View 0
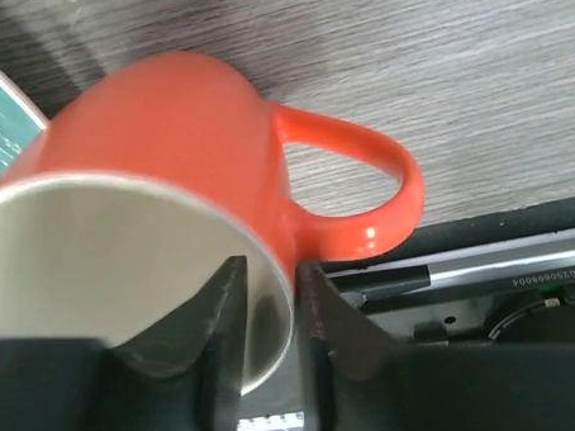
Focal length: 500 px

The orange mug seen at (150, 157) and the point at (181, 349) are 4.5 centimetres apart.
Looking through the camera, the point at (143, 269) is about 16.7 centimetres away.
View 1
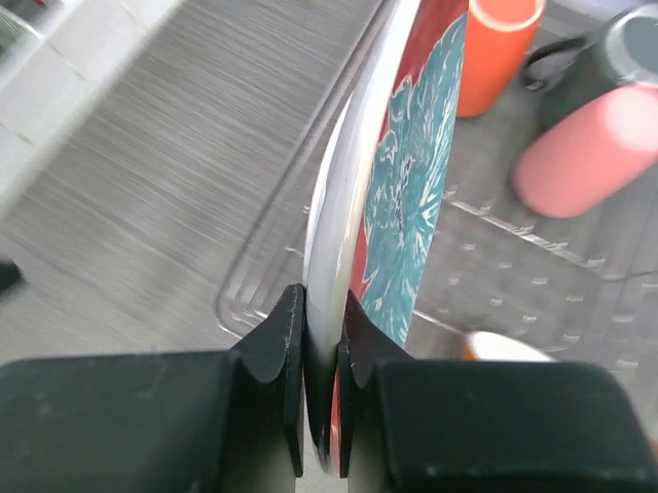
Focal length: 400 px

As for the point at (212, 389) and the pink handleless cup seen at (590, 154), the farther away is the pink handleless cup seen at (590, 154).
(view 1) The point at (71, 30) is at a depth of 36.0 centimetres.
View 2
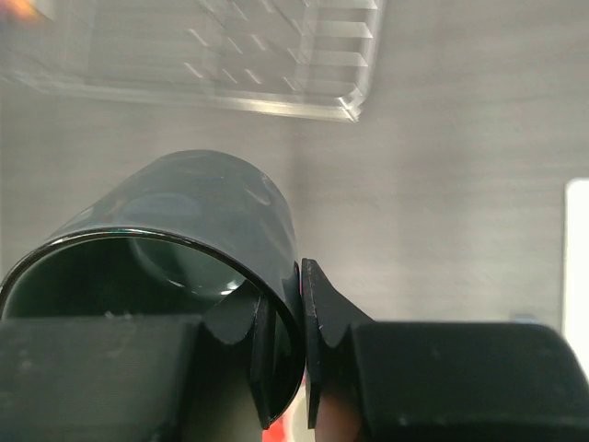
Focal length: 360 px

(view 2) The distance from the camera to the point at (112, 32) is 49.8 centimetres.
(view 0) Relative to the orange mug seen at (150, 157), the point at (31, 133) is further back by 7.2 centimetres.
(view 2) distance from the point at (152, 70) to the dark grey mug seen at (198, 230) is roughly 46.4 centimetres
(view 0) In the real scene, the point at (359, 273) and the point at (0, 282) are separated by 18.1 centimetres, point to point.
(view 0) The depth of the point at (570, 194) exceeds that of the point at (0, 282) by 9.9 centimetres.
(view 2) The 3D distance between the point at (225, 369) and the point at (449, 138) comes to 38.1 centimetres.
